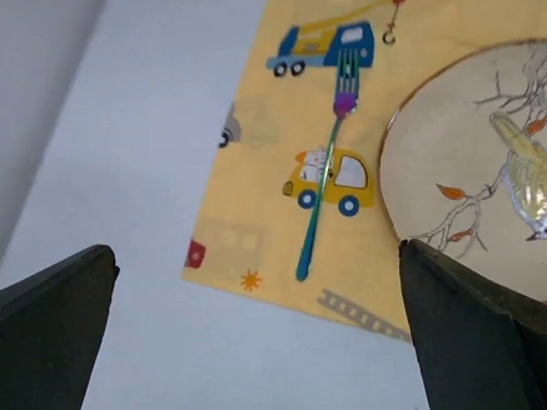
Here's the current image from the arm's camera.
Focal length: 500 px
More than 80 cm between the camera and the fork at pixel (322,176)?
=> No
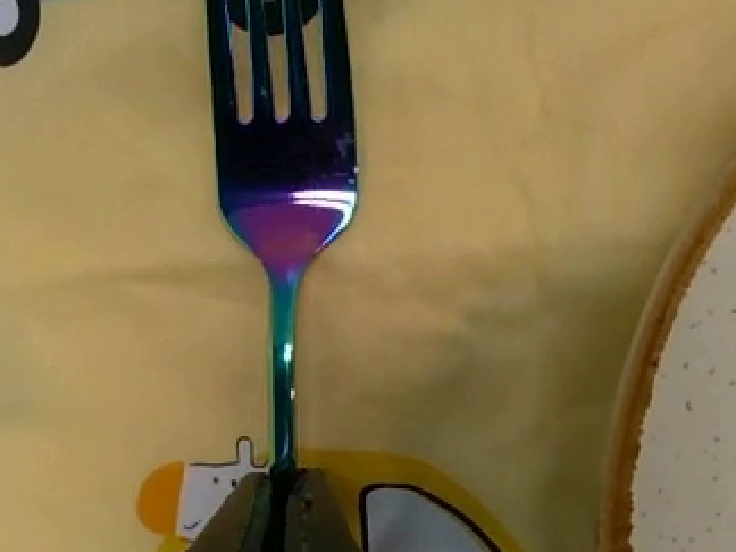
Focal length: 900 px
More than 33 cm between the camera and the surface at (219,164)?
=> No
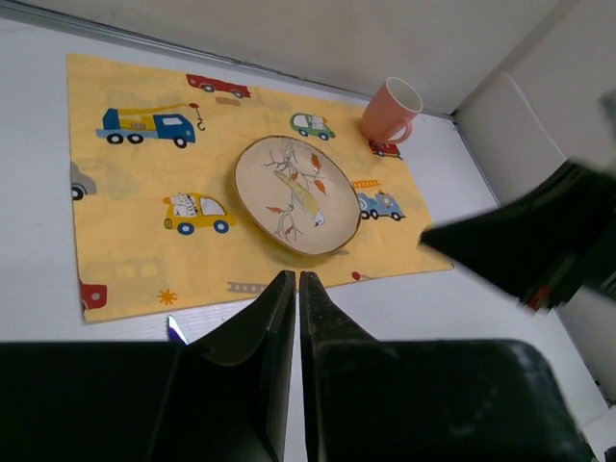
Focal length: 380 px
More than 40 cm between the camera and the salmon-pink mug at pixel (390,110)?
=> Yes
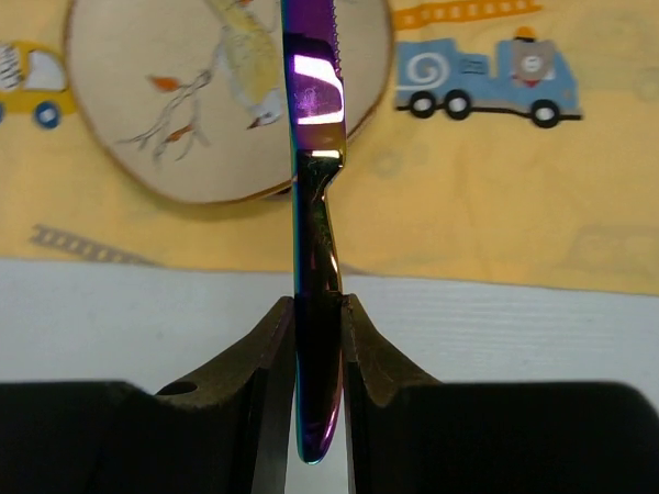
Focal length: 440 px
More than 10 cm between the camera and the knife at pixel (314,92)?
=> Yes
